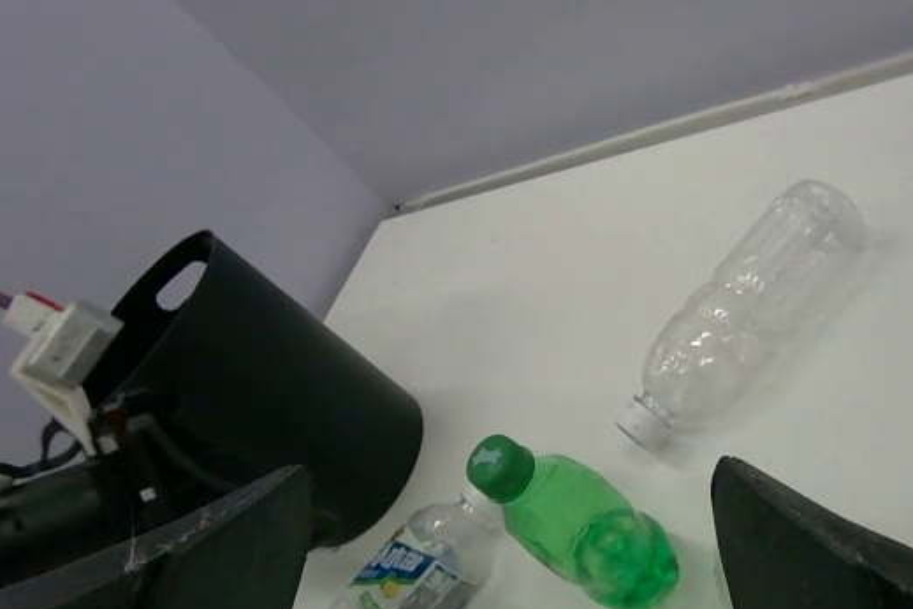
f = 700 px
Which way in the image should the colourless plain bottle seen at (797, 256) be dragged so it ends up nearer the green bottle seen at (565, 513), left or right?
Left.

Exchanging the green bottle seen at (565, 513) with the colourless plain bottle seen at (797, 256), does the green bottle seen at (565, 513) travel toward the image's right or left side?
Right.

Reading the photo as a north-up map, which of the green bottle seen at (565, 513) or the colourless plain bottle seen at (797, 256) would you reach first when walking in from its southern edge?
The green bottle.

